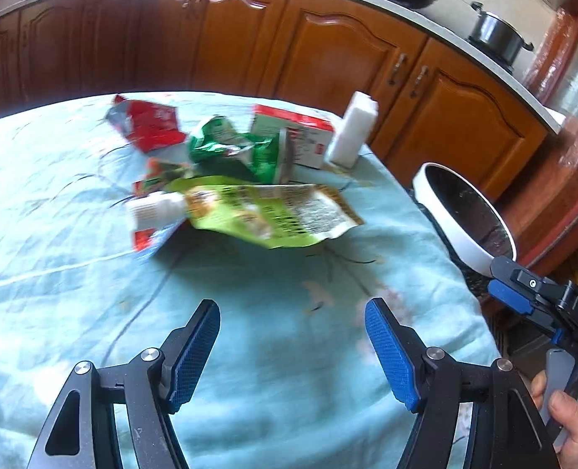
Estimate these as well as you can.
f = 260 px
> Camera distance of the spot at [468, 221]? Use inches. Format: JSON
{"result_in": 16.4}
> I'd like the distance from the camera to the large yellow-green snack bag at [272, 218]. Use inches. Format: JSON
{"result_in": 6.7}
> Along the optical axis, what's the offset from the pale turquoise cloth at [272, 326] to the crushed green packet at [239, 151]? Use inches. Format: JSON
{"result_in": 1.2}
> Can you tell how far the white block at [351, 134] is from the camera? Use inches. Format: JSON
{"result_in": 11.2}
> Please tell me whether the spot at [237, 340] or the spot at [396, 146] is farther from the camera. Format: JSON
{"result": "spot at [396, 146]"}
> The crushed green packet at [239, 151] from the large yellow-green snack bag at [272, 218], distance? Use inches. Format: JSON
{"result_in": 2.8}
> Determine the distance from the white block at [351, 134] to the spot at [361, 123]. Use inches. Format: JSON
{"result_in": 0.8}
> Which is the far one, the spot at [361, 123] or the spot at [351, 411]? Format: JSON
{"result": "spot at [361, 123]"}
